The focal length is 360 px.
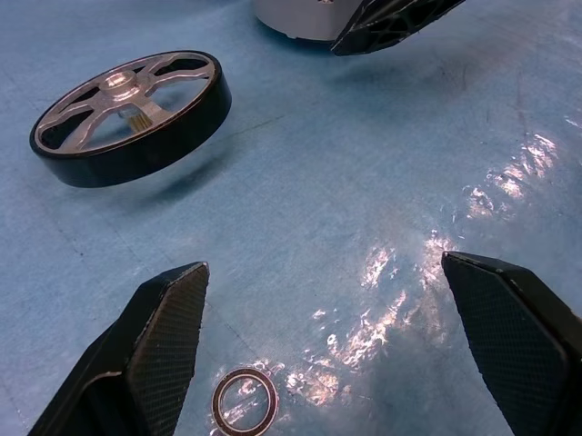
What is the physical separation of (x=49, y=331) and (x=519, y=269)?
5.85 inches

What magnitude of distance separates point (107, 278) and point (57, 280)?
0.019m

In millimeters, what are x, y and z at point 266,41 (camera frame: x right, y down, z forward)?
(-15, -120, 233)

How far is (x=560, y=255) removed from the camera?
150 millimetres

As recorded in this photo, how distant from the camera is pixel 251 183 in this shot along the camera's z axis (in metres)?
0.165

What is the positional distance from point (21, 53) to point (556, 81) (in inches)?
13.51

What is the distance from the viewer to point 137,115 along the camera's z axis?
0.160 meters

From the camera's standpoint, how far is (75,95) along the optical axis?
0.175m

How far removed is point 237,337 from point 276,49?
0.599ft

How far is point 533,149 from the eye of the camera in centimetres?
18.4

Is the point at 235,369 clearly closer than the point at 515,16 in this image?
Yes

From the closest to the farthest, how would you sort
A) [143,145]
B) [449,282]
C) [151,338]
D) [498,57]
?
[151,338]
[449,282]
[143,145]
[498,57]

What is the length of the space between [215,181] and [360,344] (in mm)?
95

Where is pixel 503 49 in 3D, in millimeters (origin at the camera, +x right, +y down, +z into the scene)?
(144, -118, 236)

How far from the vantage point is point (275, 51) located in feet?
0.740

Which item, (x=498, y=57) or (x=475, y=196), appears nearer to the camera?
(x=475, y=196)

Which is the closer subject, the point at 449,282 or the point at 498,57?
the point at 449,282

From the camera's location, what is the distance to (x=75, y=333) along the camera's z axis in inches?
4.96

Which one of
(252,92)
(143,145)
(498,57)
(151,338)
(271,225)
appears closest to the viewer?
(151,338)

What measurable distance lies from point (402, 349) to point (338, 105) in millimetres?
131

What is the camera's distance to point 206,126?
14.1 cm

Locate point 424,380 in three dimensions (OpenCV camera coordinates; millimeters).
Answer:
(45, 54, 120)

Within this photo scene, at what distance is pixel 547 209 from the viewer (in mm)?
164
